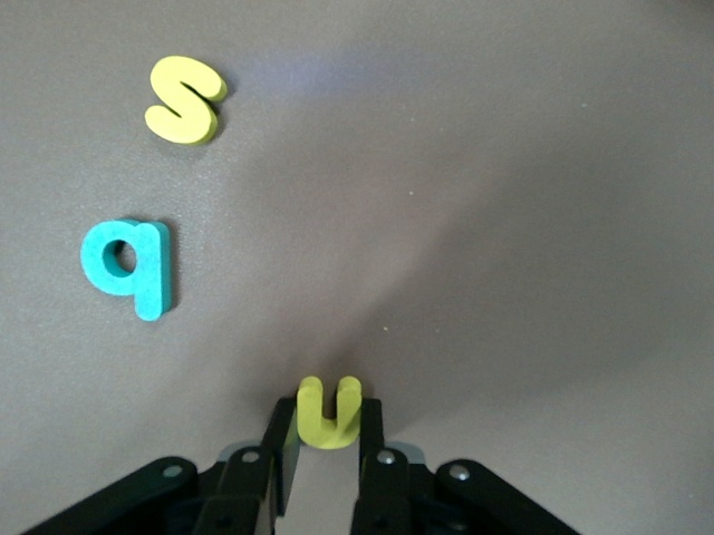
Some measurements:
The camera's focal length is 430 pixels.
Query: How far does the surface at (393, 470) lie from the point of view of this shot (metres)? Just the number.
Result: 0.112
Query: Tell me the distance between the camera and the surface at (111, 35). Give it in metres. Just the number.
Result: 0.128
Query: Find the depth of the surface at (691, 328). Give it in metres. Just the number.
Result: 0.161
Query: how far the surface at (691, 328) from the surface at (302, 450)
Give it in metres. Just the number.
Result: 0.153
